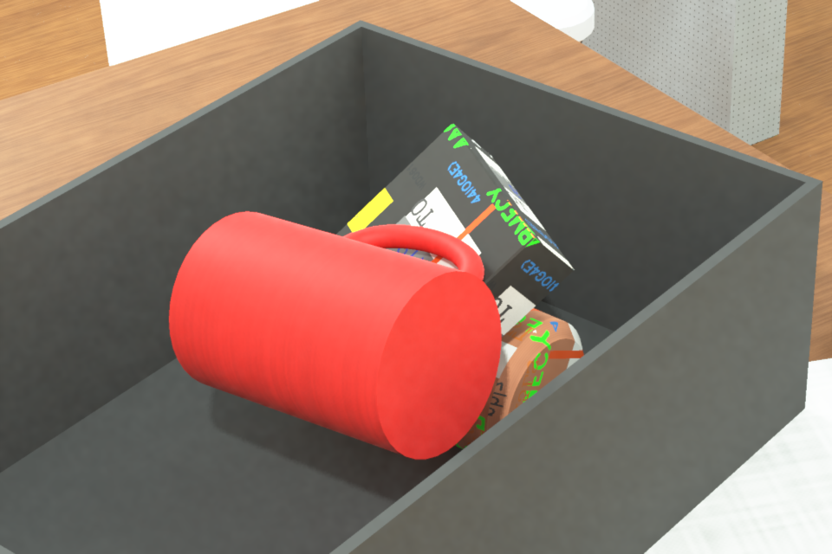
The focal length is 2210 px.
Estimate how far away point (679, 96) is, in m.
2.716
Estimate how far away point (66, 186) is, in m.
0.956
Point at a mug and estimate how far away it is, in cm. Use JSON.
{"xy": [341, 328], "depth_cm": 82.3}
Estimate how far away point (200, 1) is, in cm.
203.0
